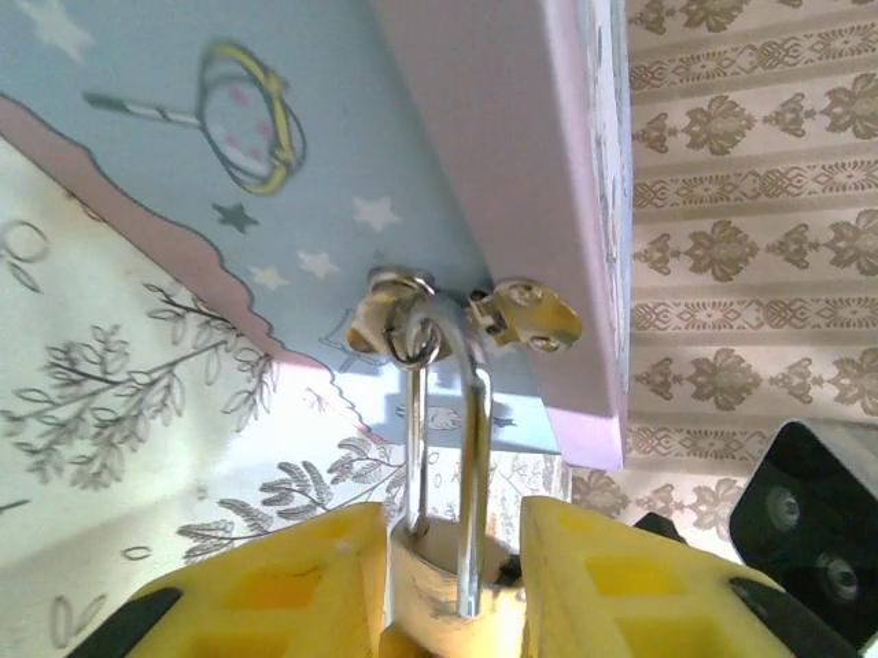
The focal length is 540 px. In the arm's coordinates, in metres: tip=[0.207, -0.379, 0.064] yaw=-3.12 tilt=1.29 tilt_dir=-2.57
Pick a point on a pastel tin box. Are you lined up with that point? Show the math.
Pastel tin box: at (281, 150)
Spot straight below the gripper: (231, 505)
Error right in the picture: about -0.039 m (as if seen from straight overhead; perspective puts the point's pixel right of the landing spot)
Error up in the picture: about 0.054 m
Picture right, in the arm's axes = (cos(yaw), sin(yaw)) = (cos(-3.12), sin(-3.12)) = (-1.000, -0.022)
Picture up, in the arm's axes = (-sin(yaw), cos(yaw)) = (0.022, -1.000)
Move = error right * picture right + error up * picture up = -0.039 * (-1.000, -0.022) + 0.054 * (0.022, -1.000) = (0.040, -0.053) m
Goal = tip + move = (0.207, -0.379) + (0.040, -0.053) = (0.247, -0.432) m
Length of the move = sqrt(0.040^2 + (-0.053)^2) = 0.066 m
Lined up (within 0.02 m)? 0.066 >= 0.02, so no
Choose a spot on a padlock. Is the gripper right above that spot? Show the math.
Padlock: at (441, 617)
Spot straight below the gripper: (231, 505)
Error right in the picture: about 0.008 m
Error up in the picture: about -0.019 m
Picture right, in the arm's axes = (cos(yaw), sin(yaw)) = (cos(-3.12), sin(-3.12)) = (-1.000, -0.022)
Picture up, in the arm's axes = (-sin(yaw), cos(yaw)) = (0.022, -1.000)
Move = error right * picture right + error up * picture up = 0.008 * (-1.000, -0.022) + (-0.019) * (0.022, -1.000) = (-0.008, 0.019) m
Goal = tip + move = (0.207, -0.379) + (-0.008, 0.019) = (0.199, -0.360) m
Length of the move = sqrt((-0.008)^2 + 0.019^2) = 0.021 m
Lined up (within 0.02 m)? 0.021 >= 0.02, so no
